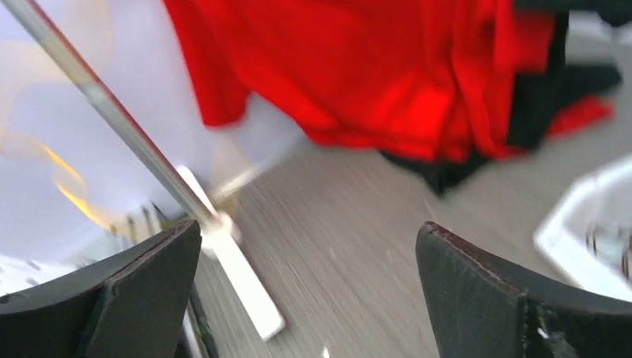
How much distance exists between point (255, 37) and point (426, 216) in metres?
0.32

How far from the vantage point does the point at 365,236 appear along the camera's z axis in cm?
47.0

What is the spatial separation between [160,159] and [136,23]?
0.22 m

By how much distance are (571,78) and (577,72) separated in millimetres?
12

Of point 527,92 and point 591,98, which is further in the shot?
point 591,98

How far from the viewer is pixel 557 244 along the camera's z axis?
34.4cm

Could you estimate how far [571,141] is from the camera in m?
0.47

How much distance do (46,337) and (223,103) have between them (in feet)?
1.82

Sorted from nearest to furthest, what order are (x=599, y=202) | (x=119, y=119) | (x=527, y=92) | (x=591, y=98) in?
(x=599, y=202)
(x=119, y=119)
(x=527, y=92)
(x=591, y=98)

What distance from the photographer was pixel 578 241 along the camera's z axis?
332mm

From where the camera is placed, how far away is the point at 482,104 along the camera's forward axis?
0.43 m

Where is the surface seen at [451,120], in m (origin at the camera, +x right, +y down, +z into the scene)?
(0.165, -0.072, 0.471)

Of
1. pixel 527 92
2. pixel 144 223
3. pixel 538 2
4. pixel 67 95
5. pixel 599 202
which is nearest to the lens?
pixel 538 2

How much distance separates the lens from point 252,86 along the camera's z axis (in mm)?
548

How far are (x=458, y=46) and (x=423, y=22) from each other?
0.152 ft

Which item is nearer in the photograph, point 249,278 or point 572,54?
point 249,278

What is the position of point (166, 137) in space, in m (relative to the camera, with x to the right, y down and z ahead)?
(-0.243, -0.066, 0.624)

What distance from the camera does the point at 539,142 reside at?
0.46 m

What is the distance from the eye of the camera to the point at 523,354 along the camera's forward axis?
0.07 metres

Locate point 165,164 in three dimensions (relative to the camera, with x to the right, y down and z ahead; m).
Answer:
(-0.173, -0.016, 0.441)

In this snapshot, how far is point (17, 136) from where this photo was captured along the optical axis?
0.52 m

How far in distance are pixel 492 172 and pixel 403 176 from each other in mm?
109
